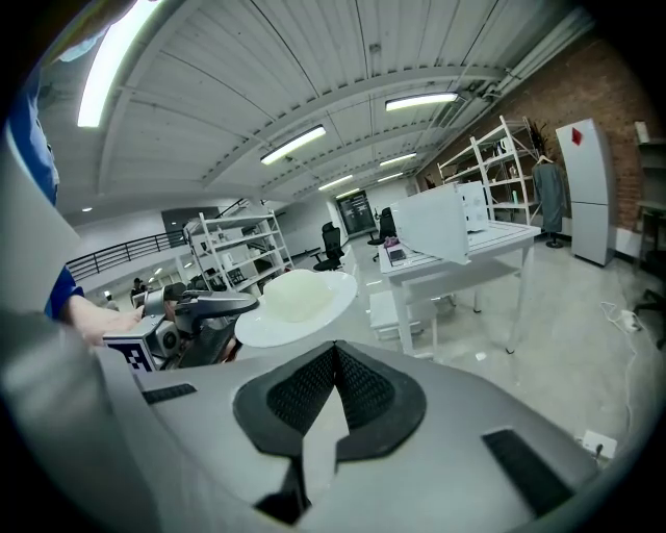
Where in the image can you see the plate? 297,304
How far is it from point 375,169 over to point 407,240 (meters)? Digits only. 5.14
